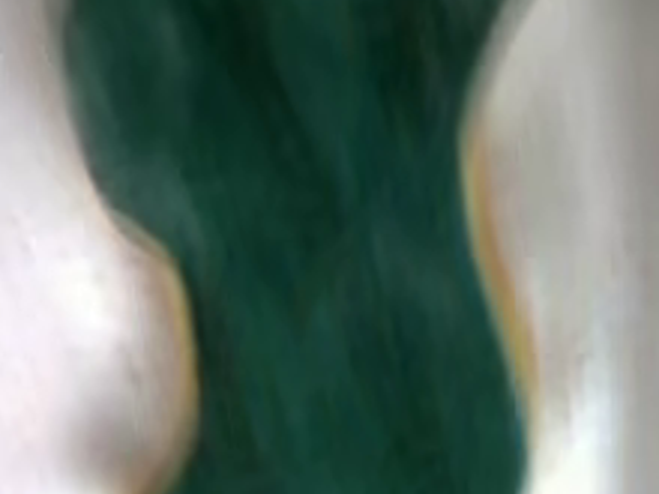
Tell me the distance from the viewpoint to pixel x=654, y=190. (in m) Looks like 0.162 m.
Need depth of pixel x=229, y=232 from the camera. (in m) About 0.152 m.
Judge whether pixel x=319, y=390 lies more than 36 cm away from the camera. No.
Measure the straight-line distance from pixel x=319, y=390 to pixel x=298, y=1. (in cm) 6.1 cm
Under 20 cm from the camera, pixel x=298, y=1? Yes.
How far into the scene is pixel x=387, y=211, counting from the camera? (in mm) Approximately 151 mm.
